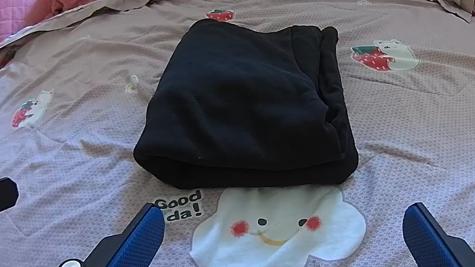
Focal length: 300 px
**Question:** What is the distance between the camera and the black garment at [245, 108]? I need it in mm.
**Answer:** around 261 mm

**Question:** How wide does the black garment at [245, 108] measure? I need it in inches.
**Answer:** around 7.4 in

